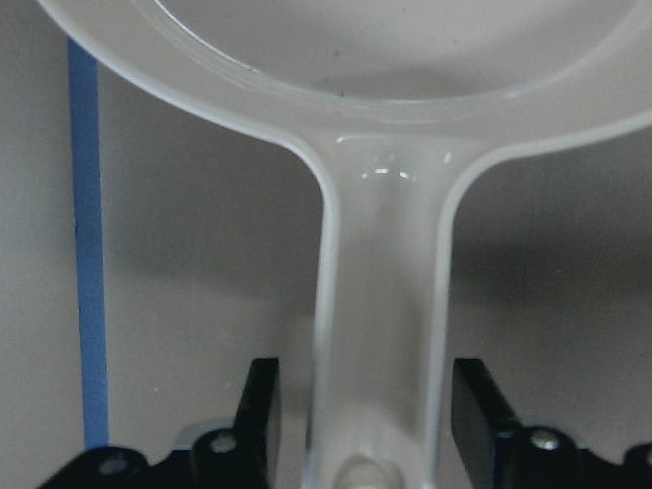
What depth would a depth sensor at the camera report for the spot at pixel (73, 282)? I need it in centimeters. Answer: 21.4 cm
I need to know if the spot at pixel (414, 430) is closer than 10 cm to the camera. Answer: no
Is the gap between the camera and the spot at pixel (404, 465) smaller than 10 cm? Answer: no
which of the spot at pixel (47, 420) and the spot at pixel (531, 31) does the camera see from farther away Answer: the spot at pixel (47, 420)
